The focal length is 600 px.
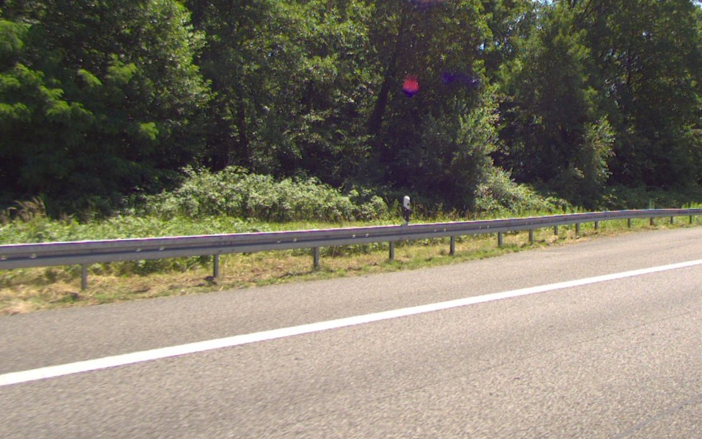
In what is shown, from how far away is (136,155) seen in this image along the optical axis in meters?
26.8

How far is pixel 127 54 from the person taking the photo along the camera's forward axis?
2480 centimetres

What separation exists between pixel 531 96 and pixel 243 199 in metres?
27.6

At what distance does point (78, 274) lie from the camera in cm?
1040

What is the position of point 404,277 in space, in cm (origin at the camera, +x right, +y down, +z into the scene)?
(89, 91, 992)

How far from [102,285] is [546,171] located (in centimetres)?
4202

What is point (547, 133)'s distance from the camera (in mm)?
43977

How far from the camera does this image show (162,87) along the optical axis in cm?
2684

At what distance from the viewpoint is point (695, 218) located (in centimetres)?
2718

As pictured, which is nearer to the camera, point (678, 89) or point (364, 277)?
point (364, 277)

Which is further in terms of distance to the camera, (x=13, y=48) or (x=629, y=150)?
(x=629, y=150)

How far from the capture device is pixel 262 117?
113 feet

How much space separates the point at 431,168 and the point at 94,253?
23744 millimetres

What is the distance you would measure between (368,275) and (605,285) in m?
3.79

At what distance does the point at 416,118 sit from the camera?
39352 mm

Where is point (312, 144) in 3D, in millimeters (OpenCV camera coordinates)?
(-2286, -4386, 36970)

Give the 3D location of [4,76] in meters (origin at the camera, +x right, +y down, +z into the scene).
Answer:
(-11.65, -4.67, 21.12)

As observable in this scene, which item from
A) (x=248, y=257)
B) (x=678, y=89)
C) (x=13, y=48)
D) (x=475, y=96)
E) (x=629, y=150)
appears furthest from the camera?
(x=678, y=89)

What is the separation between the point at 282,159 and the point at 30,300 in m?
30.1

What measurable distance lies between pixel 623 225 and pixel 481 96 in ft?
63.2

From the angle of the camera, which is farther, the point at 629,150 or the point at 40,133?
the point at 629,150

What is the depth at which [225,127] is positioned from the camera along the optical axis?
43896mm

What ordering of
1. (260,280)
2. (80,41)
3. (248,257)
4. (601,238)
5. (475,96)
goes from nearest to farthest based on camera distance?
(260,280) < (248,257) < (601,238) < (80,41) < (475,96)
